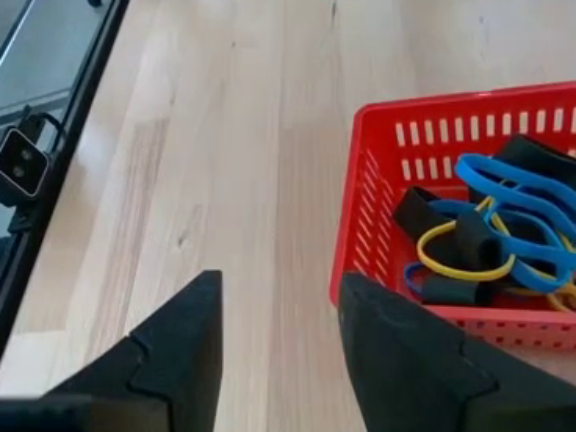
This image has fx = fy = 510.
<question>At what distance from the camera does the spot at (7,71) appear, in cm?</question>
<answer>around 246.1 centimetres</answer>
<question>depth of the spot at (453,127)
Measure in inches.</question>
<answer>around 10.2 inches</answer>
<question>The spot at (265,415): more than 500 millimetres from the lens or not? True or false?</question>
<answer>false</answer>
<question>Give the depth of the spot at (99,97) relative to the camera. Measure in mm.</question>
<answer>around 461 millimetres</answer>
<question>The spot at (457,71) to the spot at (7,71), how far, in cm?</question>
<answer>around 270.8 centimetres</answer>
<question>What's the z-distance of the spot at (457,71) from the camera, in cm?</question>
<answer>around 33.8 centimetres</answer>
